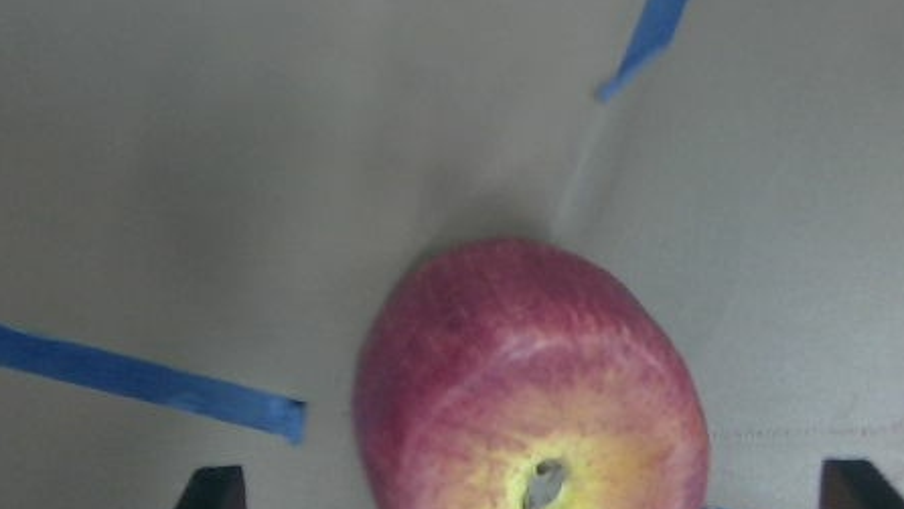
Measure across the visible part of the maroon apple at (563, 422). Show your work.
Actual size ≈ 6.5 cm
Endpoints: (371, 487), (690, 380)
Size in pixels = √((690 - 371)² + (487 - 380)²) = 336 px
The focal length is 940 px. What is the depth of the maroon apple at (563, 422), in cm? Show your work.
Depth = focal length × actual size / size in pixels = 940 × 6.5 / 336 = 18.2 cm
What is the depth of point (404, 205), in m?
0.225
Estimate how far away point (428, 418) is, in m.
0.172
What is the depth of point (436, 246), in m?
0.229
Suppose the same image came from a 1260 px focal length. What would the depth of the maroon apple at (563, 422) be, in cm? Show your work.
Depth = focal length × actual size / size in pixels = 1260 × 6.5 / 336 = 24.4 cm
